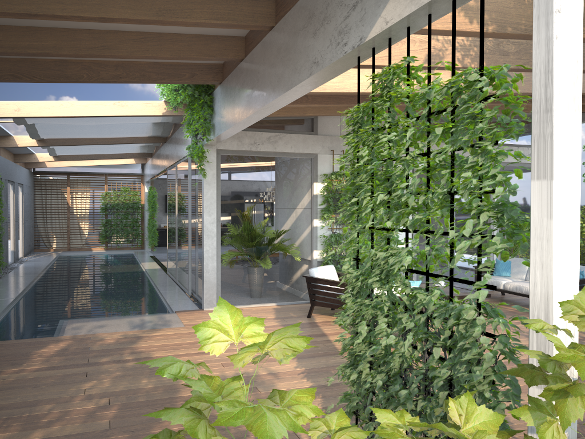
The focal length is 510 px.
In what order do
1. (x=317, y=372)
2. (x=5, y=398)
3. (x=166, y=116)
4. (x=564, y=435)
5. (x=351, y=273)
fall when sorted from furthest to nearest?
(x=166, y=116)
(x=317, y=372)
(x=5, y=398)
(x=351, y=273)
(x=564, y=435)

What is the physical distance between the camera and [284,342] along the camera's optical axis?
3.06 ft

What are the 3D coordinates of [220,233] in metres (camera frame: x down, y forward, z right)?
(0.23, 8.40, -1.20)

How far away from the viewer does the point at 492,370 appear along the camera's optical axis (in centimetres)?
226

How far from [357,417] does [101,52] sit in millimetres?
4404

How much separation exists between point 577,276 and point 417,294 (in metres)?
0.92

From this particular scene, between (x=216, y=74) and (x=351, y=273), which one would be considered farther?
(x=216, y=74)

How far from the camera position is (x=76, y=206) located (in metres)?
20.6

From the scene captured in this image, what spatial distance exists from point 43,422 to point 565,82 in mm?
4178

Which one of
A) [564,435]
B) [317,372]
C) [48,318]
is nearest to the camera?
[564,435]

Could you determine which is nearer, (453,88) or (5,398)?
(453,88)

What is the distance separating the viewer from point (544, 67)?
1.92 metres

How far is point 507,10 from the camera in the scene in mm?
4499

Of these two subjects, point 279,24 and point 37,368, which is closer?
point 279,24

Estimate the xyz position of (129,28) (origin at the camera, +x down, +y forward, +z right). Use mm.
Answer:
(-2025, 5384, -1733)

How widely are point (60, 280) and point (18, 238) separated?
4.99 meters

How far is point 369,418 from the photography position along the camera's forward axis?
10.5 ft

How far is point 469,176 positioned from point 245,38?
425 centimetres

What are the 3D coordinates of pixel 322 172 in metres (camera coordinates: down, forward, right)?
(-0.83, 9.05, 0.54)

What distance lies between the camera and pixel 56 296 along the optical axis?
1005 centimetres

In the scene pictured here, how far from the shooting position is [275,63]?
15.7 ft

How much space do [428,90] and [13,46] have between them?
4.38 metres

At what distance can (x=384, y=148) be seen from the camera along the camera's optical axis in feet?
9.67
